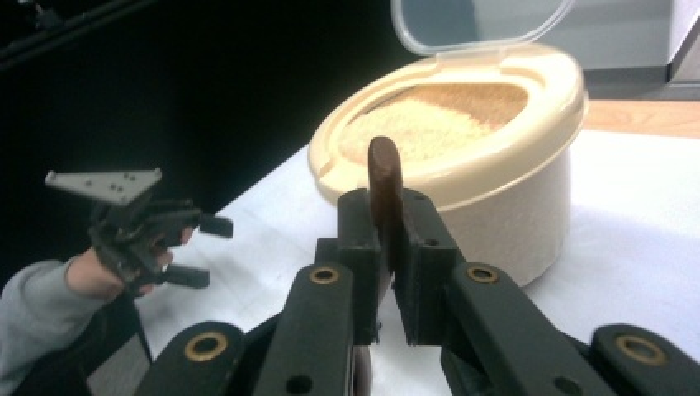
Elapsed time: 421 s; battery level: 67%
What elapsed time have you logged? The elapsed time is 421 s.
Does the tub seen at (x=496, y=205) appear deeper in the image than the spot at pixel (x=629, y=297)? No
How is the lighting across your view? It is uneven, with a bright white tabletop and a very dark area at the upper left.
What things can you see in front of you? I can see my dark gripper jaws holding a brown object, an open cream-rimmed tub of grains, a white table surface, and a person's hand with another gripper-like device.
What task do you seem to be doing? Possibly scooping grains from a container
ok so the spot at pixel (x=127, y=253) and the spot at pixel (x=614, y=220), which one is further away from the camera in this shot The spot at pixel (x=127, y=253)
